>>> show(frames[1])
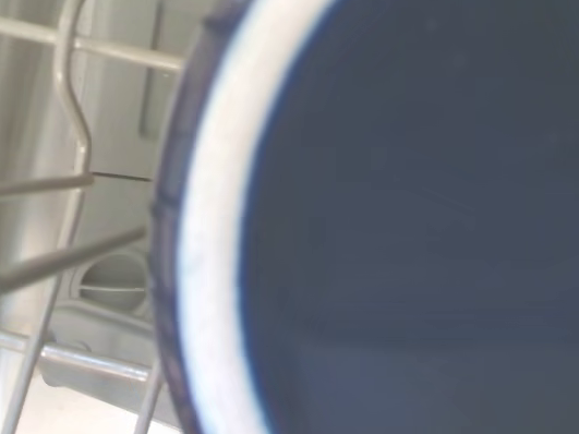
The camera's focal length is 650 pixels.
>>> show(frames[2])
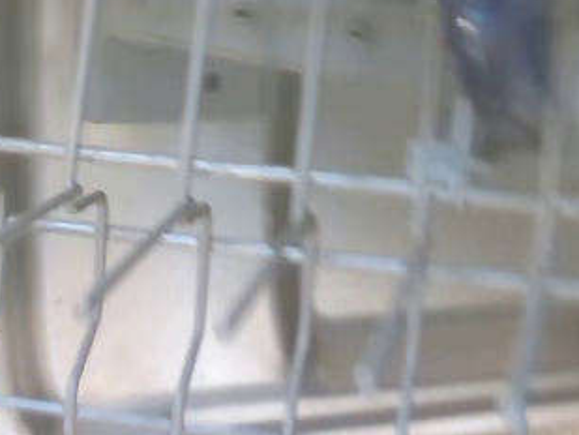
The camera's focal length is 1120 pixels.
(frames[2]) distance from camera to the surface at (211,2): 33.2 cm
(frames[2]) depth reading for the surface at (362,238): 51.2 cm
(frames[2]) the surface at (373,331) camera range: 52.7 cm
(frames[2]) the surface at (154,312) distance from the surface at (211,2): 19.0 cm
